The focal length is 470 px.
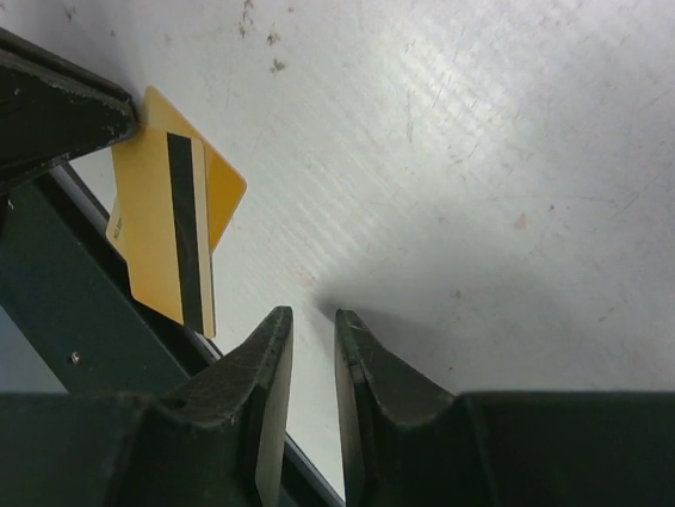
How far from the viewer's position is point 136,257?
211 millimetres

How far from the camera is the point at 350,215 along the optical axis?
141 millimetres

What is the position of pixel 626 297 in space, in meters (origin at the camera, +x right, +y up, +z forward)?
(0.066, -0.010, 0.108)

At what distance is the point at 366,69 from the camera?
0.399ft

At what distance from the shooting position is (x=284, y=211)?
0.505 feet

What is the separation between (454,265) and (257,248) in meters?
0.07

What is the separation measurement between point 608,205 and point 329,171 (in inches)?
2.85

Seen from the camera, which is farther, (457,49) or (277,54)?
(277,54)

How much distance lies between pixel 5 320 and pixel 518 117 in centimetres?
37.3

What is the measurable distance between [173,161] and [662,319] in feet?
0.52

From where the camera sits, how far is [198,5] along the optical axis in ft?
0.47

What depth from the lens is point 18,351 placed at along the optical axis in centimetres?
34.3

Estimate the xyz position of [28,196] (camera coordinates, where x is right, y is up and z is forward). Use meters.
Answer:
(-0.165, 0.031, 0.244)

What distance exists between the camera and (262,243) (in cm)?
16.5

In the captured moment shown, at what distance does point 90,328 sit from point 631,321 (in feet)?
0.84

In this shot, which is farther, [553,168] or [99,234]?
[99,234]

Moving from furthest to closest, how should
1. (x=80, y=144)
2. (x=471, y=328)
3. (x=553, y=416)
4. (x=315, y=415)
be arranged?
(x=315, y=415), (x=80, y=144), (x=471, y=328), (x=553, y=416)

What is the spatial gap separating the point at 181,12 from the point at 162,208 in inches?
2.90

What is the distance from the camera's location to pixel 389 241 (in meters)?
0.14

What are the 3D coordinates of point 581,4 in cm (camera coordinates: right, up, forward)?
(4.8, 4.9, 9.3)

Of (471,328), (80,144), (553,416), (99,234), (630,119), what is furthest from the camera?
(99,234)

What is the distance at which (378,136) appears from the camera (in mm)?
127

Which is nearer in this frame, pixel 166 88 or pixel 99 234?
pixel 166 88
